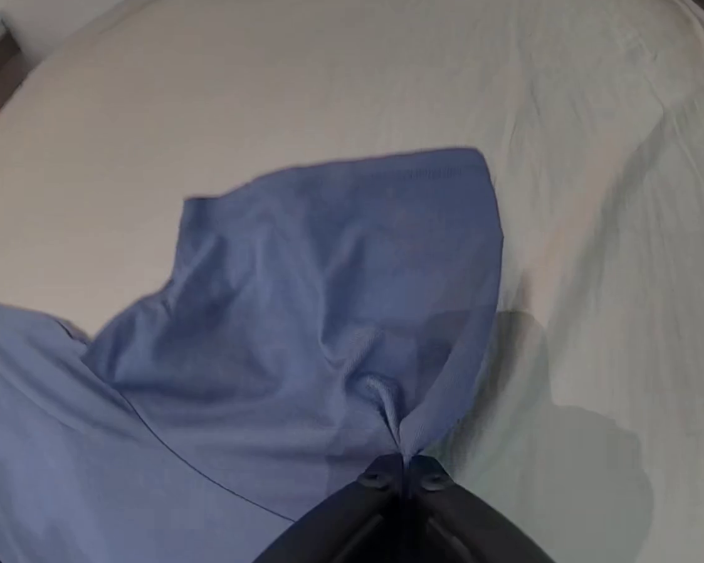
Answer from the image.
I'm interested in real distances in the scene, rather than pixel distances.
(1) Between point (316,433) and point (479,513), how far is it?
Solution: 94 mm
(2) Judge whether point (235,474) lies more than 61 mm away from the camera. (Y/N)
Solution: Y
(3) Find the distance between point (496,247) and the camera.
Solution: 166 mm
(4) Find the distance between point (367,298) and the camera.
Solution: 168 mm
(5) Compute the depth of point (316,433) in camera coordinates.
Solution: 147 mm
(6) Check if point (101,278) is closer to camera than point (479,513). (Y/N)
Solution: N
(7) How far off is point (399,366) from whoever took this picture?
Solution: 150 mm
